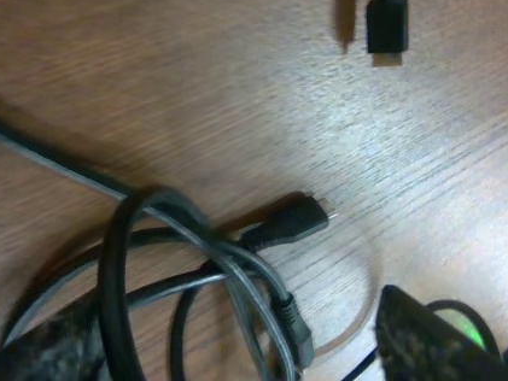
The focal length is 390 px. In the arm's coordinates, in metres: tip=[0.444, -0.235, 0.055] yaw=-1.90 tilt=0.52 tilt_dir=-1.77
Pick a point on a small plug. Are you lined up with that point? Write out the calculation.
Small plug: at (387, 6)
Where the gripper would land: (182, 210)
Offset right in the picture ~ 0.081 m
Offset up in the picture ~ 0.067 m
Picture right, in the arm's axes = (cos(yaw), sin(yaw)) = (cos(-1.90), sin(-1.90)) = (-0.323, -0.946)
Picture up, in the arm's axes = (-sin(yaw), cos(yaw)) = (0.946, -0.323)
Move = offset right * picture right + offset up * picture up = 0.081 * (-0.323, -0.946) + 0.067 * (0.946, -0.323) = (0.037, -0.098) m
New position = tip + move = (0.444, -0.235) + (0.037, -0.098) = (0.481, -0.333) m
Distance to move = sqrt(0.037**2 + (-0.098)**2) = 0.105 m
Lined up (within 0.02 m)? 0.105 >= 0.02, so no
